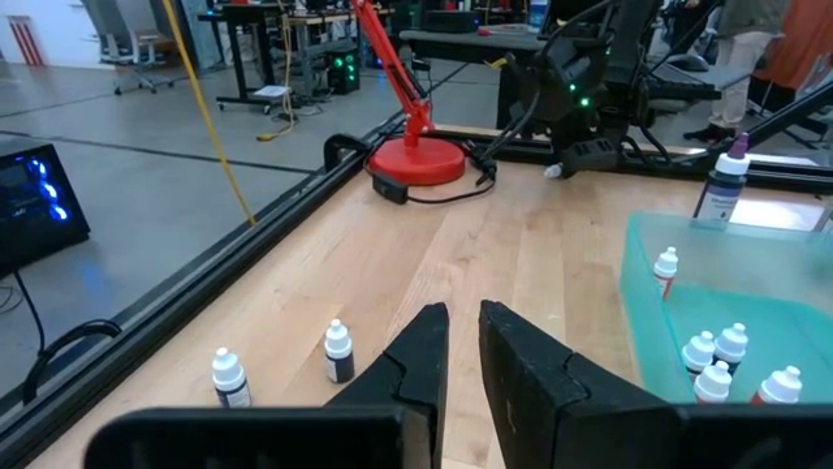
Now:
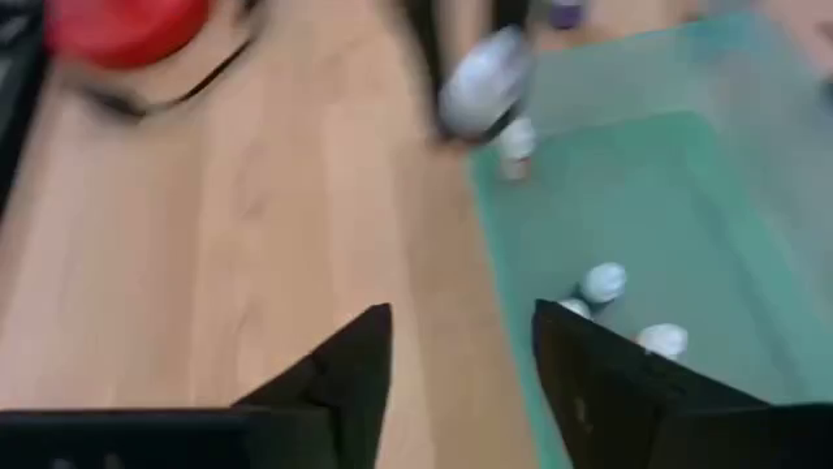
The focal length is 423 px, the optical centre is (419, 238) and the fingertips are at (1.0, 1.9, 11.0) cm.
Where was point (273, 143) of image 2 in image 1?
[485, 235]
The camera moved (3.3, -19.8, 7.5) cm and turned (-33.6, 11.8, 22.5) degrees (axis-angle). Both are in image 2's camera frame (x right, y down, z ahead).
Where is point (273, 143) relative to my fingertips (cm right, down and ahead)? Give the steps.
Match in image 1: (485, 235)
Lens distortion: small
With the camera's turn undone = (485, 235) rotated by (33.6, -11.8, -22.5) degrees = (337, -53)
Shift in y = -53 − 143 = -196 px
Pixels from centre = -53 − 238 = -291 px
Depth = (focal length × move down − pixels from centre × move ahead) ÷ shift = (423 × (-19.8) − (-291) × 7.5) ÷ (-196) = (-8375.4 − (-2182.5)) ÷ (-196) = -6192.9 ÷ (-196) = 31.6 cm
Right of the camera = (x − centre x) × depth ÷ focal length = (273 − 419) × 31.6 ÷ 423 = -10.9 cm
Down from the camera = (y − centre y) × depth ÷ focal length = (143 − 238) × 31.6 ÷ 423 = -7.1 cm
Offset = (right, down, depth) − fingertips = (-10.9, -7.1, 31.6) − (1.0, 1.9, 11.0) = (-11.9, -9.0, 20.6) cm
If I closed now, would that point be between the fingertips? no
